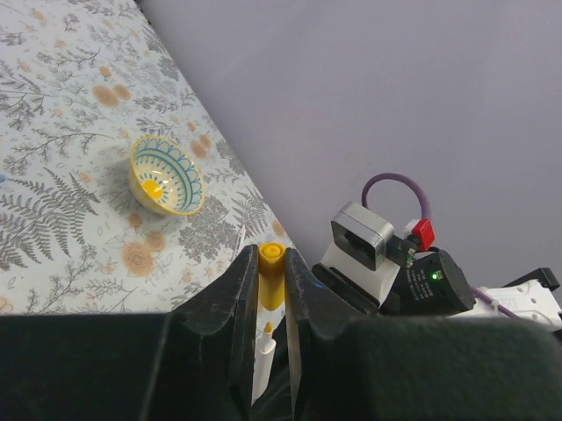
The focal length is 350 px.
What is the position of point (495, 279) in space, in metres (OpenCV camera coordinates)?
(0.449, 0.133, 0.690)

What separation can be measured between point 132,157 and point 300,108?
0.40 meters

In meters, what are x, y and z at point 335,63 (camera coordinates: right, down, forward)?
(0.121, -0.294, 0.670)

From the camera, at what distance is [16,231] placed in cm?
33.7

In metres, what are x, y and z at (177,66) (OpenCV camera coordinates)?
(-0.220, -0.337, 0.782)

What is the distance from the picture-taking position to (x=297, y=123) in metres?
0.73

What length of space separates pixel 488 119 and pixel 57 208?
68.2cm

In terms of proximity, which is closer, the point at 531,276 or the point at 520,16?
the point at 531,276

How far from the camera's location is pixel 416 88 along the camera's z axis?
0.63 m

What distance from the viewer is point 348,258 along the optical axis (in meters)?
0.27

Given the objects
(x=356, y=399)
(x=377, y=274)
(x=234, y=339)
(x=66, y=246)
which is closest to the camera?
(x=356, y=399)

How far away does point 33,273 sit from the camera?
333 mm

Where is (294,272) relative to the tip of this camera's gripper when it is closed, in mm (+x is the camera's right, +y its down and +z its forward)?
(8, 1, -39)

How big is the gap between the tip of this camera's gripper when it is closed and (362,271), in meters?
0.14

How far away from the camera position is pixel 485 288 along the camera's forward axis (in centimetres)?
41.5

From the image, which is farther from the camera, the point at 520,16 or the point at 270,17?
the point at 270,17

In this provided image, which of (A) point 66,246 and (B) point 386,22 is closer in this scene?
(A) point 66,246

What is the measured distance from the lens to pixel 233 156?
74.3 cm

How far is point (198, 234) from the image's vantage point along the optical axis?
1.780 feet

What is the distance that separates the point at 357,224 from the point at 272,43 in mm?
583

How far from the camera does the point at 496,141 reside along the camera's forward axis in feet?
2.01

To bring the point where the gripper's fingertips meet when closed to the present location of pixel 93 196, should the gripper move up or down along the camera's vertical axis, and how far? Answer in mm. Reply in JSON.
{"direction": "up", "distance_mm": 40}

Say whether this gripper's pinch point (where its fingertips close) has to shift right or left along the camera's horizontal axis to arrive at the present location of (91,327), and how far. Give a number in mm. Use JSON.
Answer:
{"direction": "left", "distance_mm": 16}

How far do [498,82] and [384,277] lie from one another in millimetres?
522

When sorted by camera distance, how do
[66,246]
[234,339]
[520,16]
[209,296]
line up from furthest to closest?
[520,16] → [66,246] → [209,296] → [234,339]

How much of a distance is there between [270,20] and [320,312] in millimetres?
734

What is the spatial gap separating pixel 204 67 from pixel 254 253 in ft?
2.41
